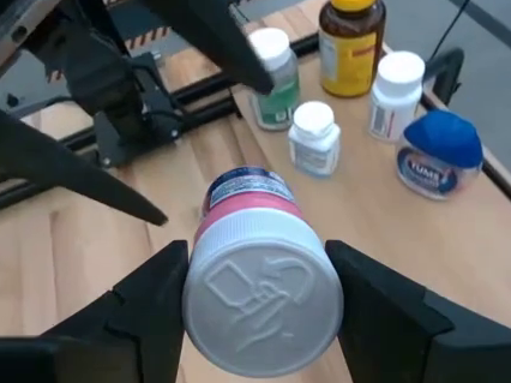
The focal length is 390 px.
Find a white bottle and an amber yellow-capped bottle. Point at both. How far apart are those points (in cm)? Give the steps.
White bottle: at (396, 90), depth ≈ 39.4 cm
Amber yellow-capped bottle: at (353, 13), depth ≈ 41.6 cm
Gap in the image plane ≈ 9.5 cm
Depth gap = 41.6 - 39.4 = 2.2 cm
Distance = √(gap in the image plane² + depth gap²) = √(9.5² + 2.2²) = 9.8 cm
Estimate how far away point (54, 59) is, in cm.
44.5
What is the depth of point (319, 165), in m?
0.432
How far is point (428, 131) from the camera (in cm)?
35.2
